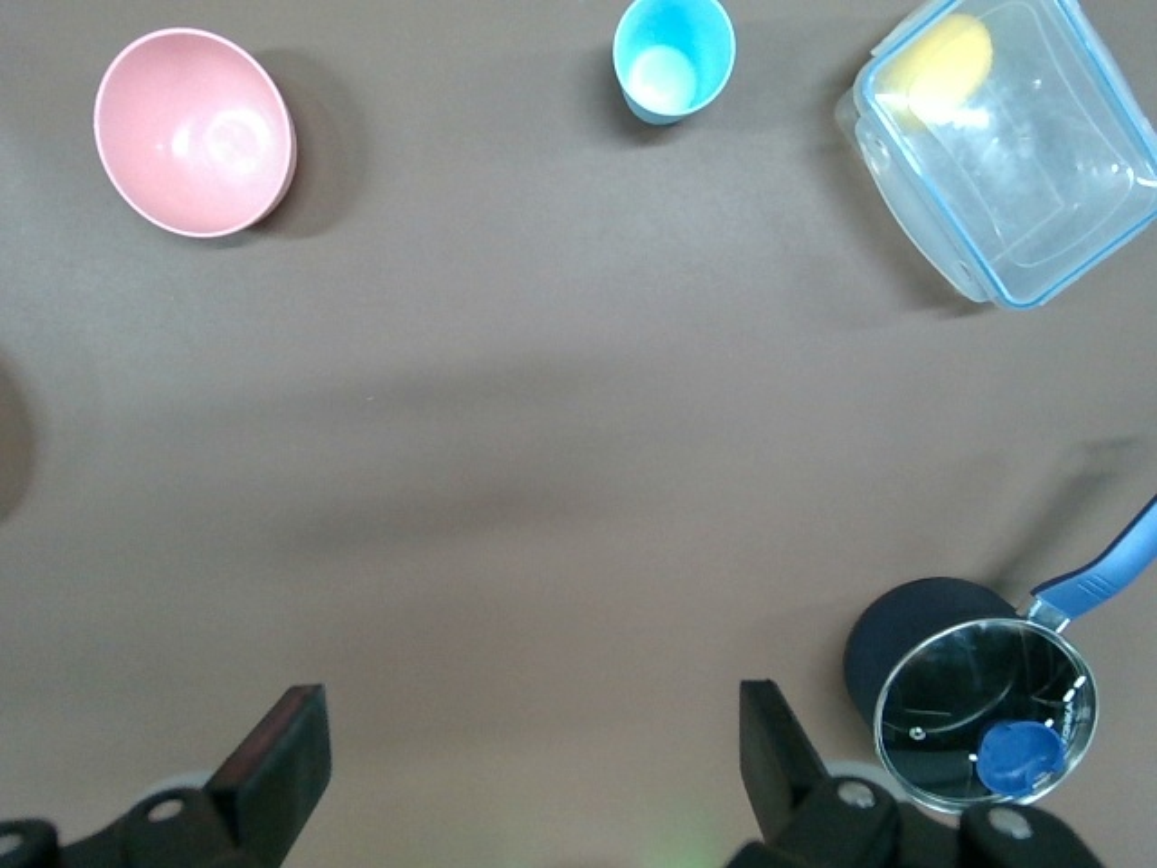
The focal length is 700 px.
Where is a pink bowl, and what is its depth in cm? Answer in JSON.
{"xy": [190, 118], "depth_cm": 51.6}
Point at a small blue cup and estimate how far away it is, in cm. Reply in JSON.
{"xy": [673, 53], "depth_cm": 51.1}
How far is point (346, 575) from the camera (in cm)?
61.2
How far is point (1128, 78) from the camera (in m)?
0.514
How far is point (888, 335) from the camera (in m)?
0.560
